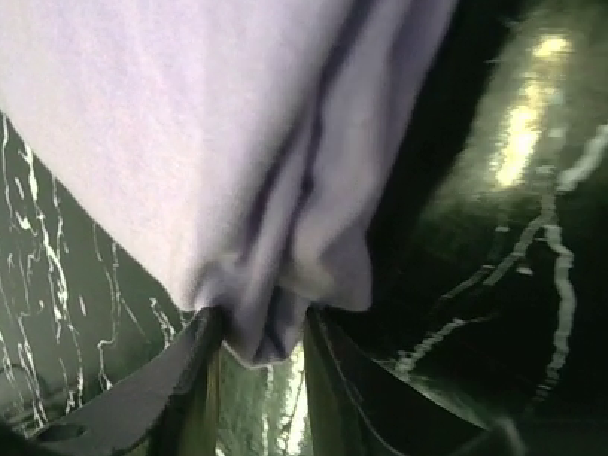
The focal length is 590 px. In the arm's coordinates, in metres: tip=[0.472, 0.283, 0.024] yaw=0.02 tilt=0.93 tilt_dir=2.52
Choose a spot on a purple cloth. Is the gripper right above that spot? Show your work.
Purple cloth: pixel (207, 51)
Where the gripper would land: (261, 320)
Gap right in the image ≈ 0.001 m
Gap up in the image ≈ 0.066 m
Image right, in the arm's axes = (cos(yaw), sin(yaw)) = (cos(0.02), sin(0.02)) = (1.000, 0.020)
Image up, in the arm's axes = (-sin(yaw), cos(yaw)) = (-0.020, 1.000)
Move = gap right · image right + gap up · image up = 0.001 · (1.000, 0.020) + 0.066 · (-0.020, 1.000) = (0.000, 0.066) m
Target = tip + move = (0.472, 0.283) + (0.000, 0.066) = (0.472, 0.349) m
Distance to move = √(0.000² + 0.066²) = 0.066 m
Lined up (within 0.02 m)? 0.066 ≥ 0.02, so no
